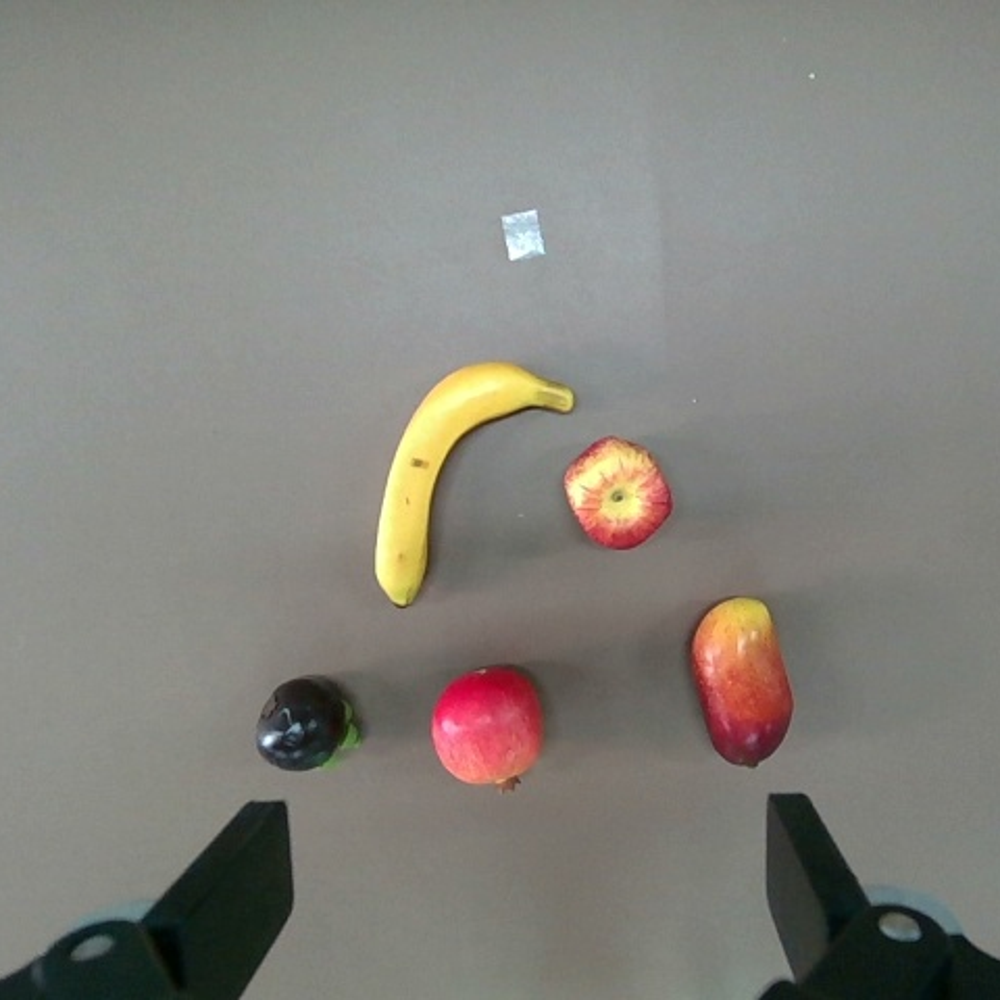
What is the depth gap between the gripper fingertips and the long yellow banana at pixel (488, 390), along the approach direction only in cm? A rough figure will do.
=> 37
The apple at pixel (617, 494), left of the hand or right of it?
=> right
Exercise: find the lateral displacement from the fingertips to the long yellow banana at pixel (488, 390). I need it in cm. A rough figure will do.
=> left 5
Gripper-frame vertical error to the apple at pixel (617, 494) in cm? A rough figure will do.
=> up 4
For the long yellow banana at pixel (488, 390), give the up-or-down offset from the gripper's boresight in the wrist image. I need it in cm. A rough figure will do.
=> up 11
